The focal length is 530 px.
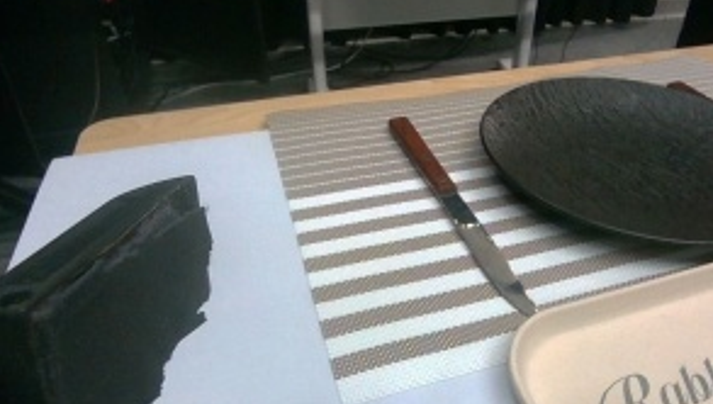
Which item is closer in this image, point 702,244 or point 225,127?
point 702,244

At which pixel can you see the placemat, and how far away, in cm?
[388, 264], 28.3 cm

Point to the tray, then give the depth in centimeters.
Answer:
[580, 373], 21.9 centimeters

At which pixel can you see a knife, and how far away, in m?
(461,210), 0.310 m

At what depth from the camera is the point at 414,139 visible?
370mm

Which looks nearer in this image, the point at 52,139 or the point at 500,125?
the point at 500,125

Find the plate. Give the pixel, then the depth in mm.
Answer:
(631, 149), 349 mm

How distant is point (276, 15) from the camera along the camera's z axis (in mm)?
2009

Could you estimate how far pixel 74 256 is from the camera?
71mm

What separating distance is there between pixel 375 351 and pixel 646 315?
13.0 centimetres

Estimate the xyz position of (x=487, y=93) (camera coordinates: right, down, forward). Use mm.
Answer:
(116, -95, 451)

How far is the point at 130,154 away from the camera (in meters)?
0.385

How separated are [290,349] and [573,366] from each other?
0.407ft

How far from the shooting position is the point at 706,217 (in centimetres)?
28.1

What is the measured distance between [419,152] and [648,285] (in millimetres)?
168

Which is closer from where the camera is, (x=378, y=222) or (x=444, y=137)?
(x=378, y=222)

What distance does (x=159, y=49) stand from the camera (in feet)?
6.128

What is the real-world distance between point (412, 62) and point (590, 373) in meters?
1.966

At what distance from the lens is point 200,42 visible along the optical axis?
1755 mm

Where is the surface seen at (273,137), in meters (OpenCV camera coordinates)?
(-0.060, -0.048, 0.398)

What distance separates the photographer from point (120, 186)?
1.165 ft
